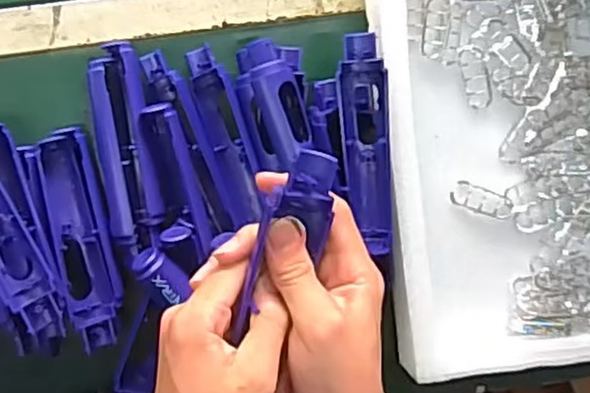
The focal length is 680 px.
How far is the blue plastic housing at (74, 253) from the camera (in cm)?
55.4
